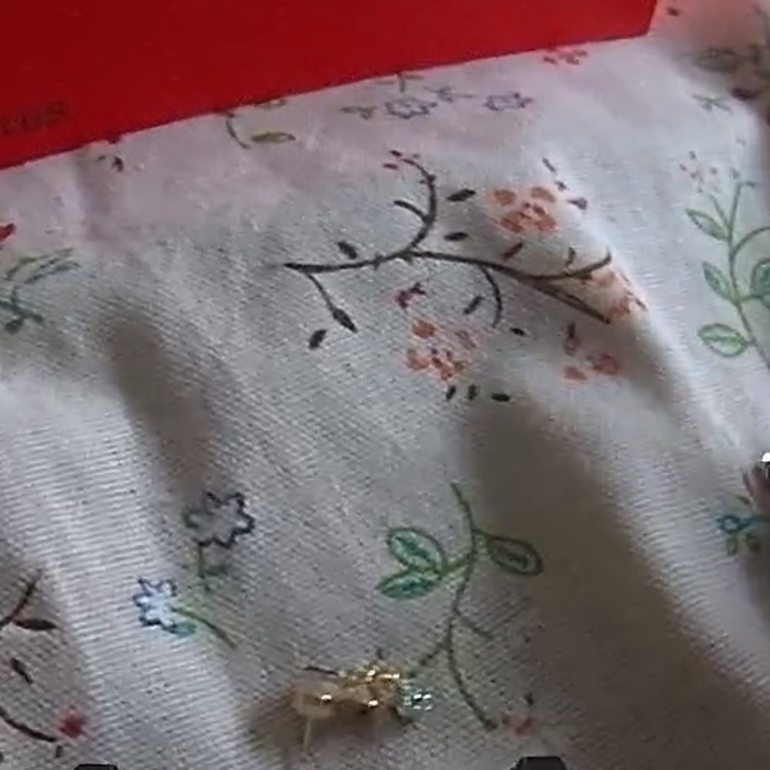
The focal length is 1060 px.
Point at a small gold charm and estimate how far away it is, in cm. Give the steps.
Location: (371, 689)
Edge pixels: (291, 709), (415, 682)
Size in pixels = sqrt((415 - 291)**2 + (709 - 682)**2) = 127 px
Actual size ~ 1.6 cm
Depth = focal length * actual size / size in pixels = 1060 * 1.6 / 127 = 13.4 cm
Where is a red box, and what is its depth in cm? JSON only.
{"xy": [10, 19], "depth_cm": 15.6}
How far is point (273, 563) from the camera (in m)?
0.143
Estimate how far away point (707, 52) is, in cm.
21.1
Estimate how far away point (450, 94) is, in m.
0.195
